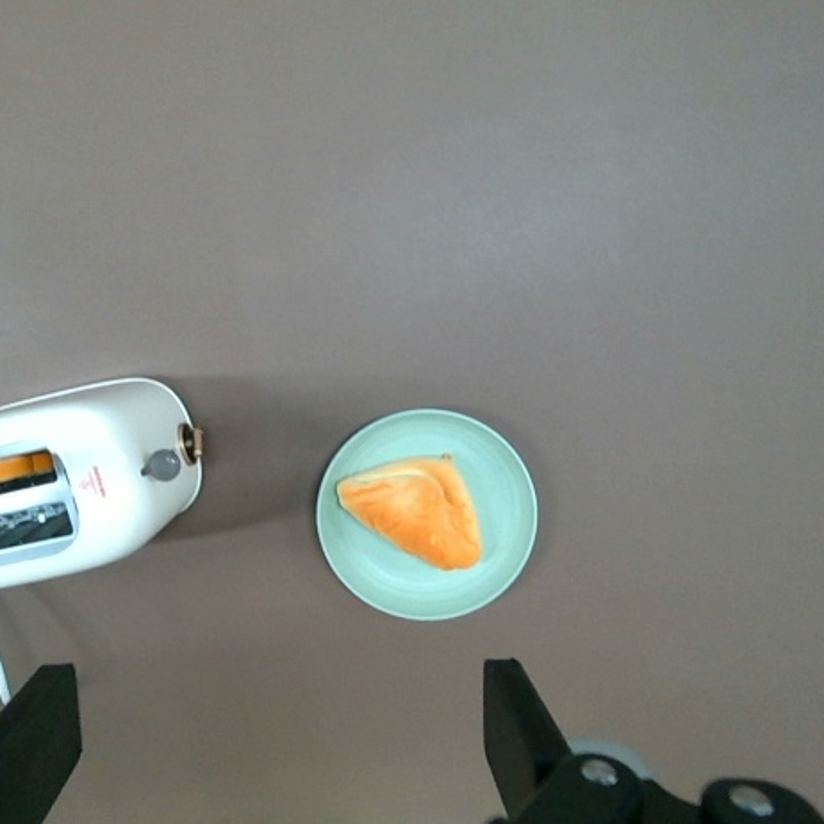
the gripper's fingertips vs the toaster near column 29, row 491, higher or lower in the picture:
lower
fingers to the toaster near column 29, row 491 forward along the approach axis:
356 millimeters
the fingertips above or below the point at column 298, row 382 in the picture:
below
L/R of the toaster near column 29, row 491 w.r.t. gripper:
left
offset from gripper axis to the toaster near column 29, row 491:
left: 219 millimeters, then down: 47 millimeters
